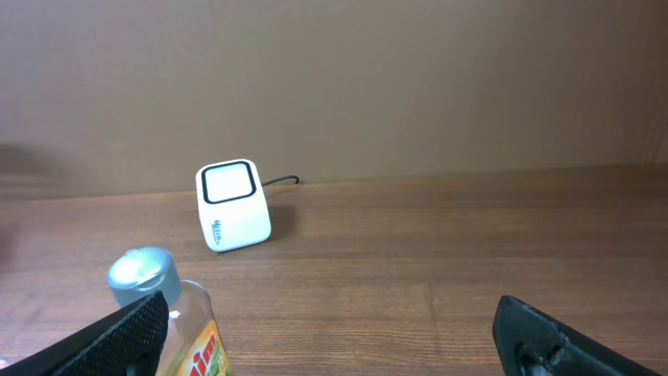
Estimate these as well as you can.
The z-distance from the camera to the yellow bottle at x=142, y=272 is 0.17 m.
To line the gripper up with the white scanner at x=235, y=220, it needs to move 0.13 m to the left.
The horizontal offset in the image from the tool tip to the yellow bottle at x=142, y=272 is 0.09 m to the left.
The approach-axis offset between the TCP and the white scanner at x=235, y=220 is 0.32 m.
